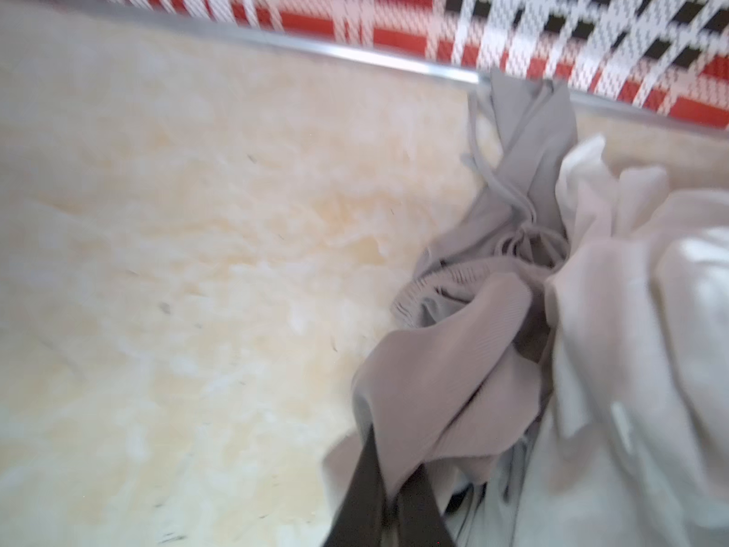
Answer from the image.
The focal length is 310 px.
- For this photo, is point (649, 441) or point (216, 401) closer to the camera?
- Point (649, 441)
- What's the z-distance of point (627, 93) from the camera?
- Approximately 32.2 cm
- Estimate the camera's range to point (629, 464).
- Approximately 12.3 cm
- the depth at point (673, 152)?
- Approximately 28.9 cm
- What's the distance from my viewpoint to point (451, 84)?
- Approximately 33.0 cm
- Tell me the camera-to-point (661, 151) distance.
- Approximately 29.0 cm
